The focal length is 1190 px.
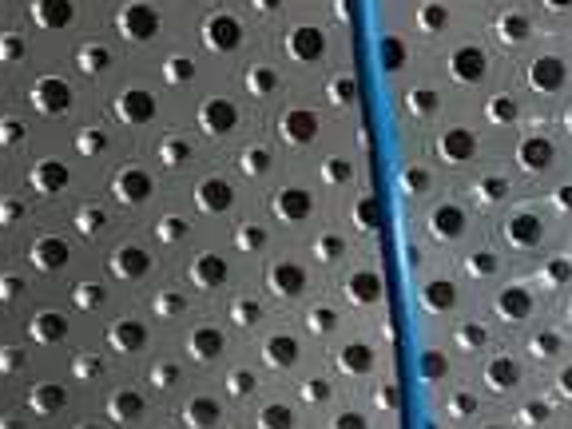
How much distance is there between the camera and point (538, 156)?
1.001 feet

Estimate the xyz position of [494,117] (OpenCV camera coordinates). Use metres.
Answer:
(0.052, -0.025, 0.302)

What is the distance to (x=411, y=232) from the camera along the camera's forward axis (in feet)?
1.013

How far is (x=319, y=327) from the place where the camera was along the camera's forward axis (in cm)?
31.9

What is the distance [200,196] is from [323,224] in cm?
3.2

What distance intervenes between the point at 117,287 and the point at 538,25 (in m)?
0.126

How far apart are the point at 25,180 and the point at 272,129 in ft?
0.207

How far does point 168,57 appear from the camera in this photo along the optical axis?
0.304 m

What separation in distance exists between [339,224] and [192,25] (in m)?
0.060

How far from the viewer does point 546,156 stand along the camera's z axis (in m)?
0.304

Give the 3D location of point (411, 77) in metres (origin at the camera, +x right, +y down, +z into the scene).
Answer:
(0.031, -0.034, 0.300)

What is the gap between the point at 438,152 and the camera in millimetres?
304

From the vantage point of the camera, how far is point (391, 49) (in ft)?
0.999

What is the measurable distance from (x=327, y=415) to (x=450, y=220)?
6.3 cm

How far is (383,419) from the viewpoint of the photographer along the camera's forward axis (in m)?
0.321

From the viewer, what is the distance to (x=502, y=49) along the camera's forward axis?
0.973 feet

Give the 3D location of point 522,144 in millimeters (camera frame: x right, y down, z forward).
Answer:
(60, -18, 302)
